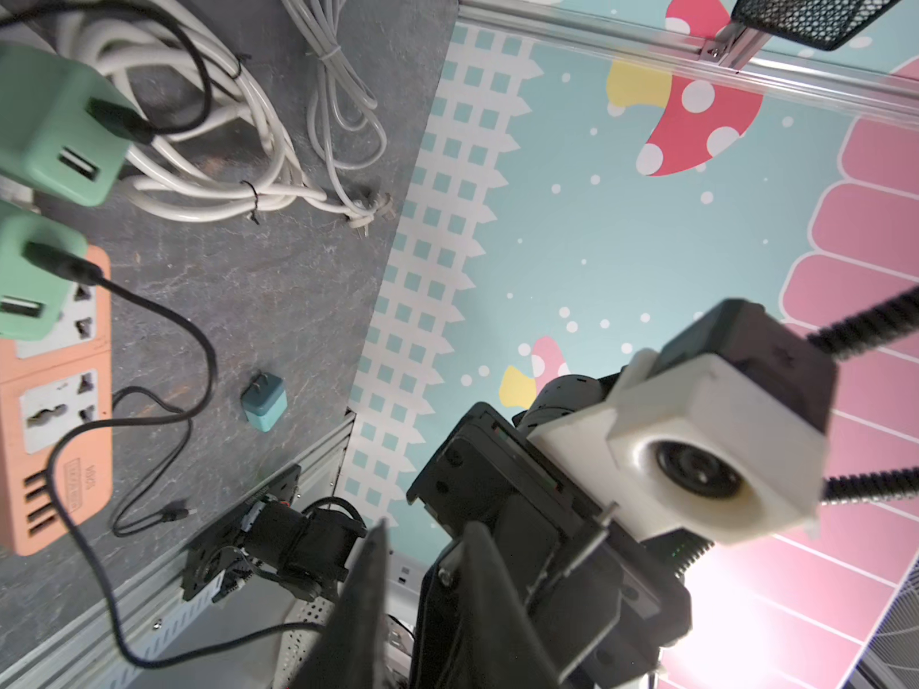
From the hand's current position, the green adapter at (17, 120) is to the left.
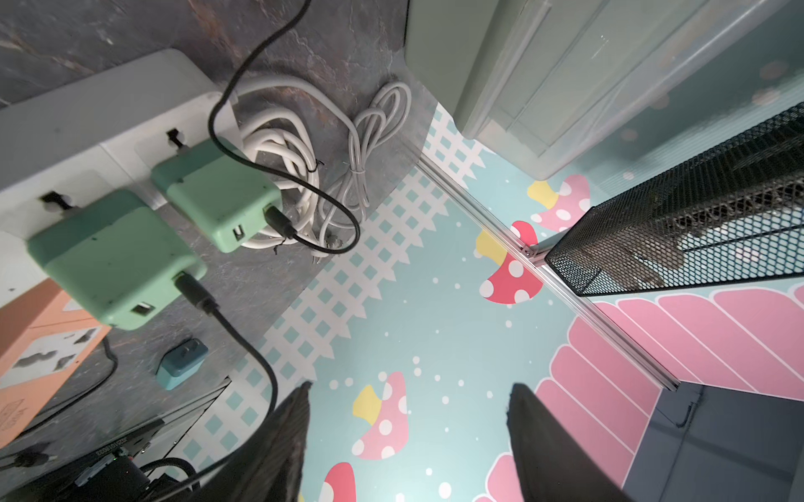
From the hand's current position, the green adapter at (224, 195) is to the left.
